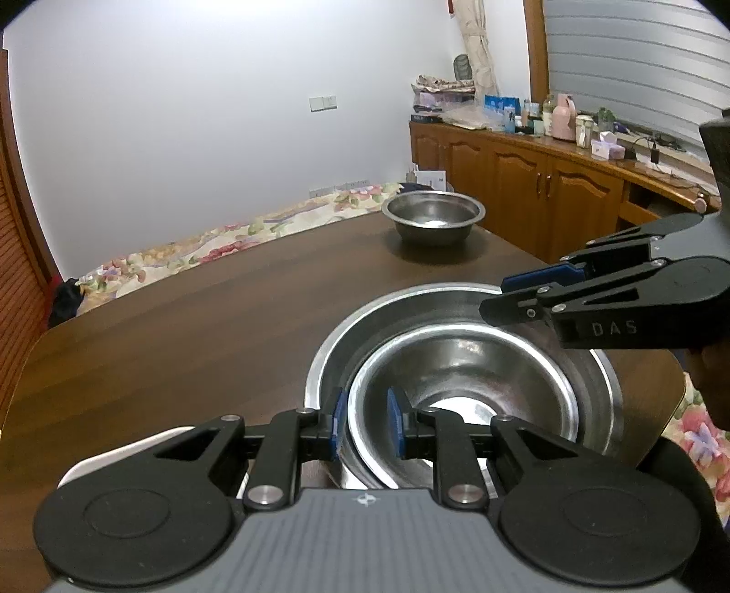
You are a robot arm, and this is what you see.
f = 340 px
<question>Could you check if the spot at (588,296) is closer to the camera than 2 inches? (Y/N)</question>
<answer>N</answer>
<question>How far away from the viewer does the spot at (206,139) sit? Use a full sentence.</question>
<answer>The spot at (206,139) appears at a camera distance of 61.8 inches.</answer>
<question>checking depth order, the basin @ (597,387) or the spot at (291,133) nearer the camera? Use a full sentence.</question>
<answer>The basin @ (597,387) and the spot at (291,133) differ in depth, and the closer of them is the basin @ (597,387).</answer>
